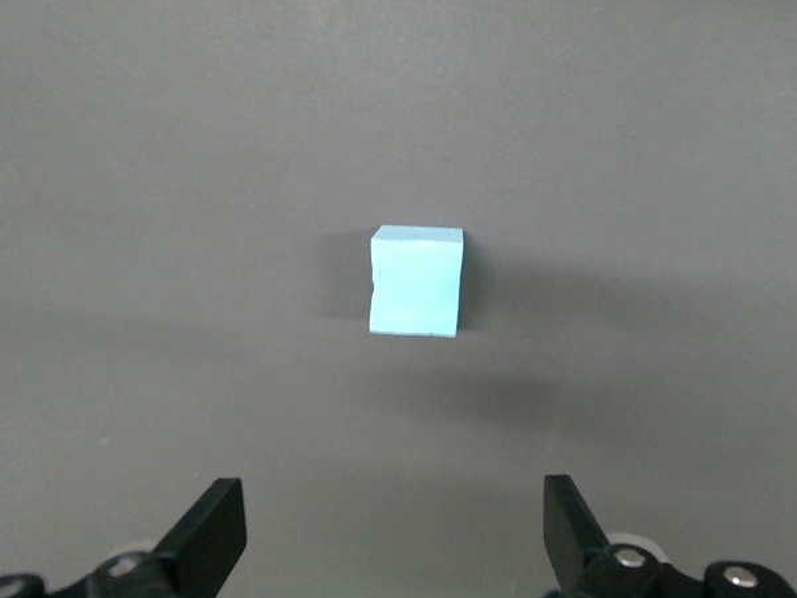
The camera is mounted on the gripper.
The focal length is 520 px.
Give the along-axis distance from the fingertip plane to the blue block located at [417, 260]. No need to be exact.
0.15 m
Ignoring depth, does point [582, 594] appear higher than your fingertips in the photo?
nope
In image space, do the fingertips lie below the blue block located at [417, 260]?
yep
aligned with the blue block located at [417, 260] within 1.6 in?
nope
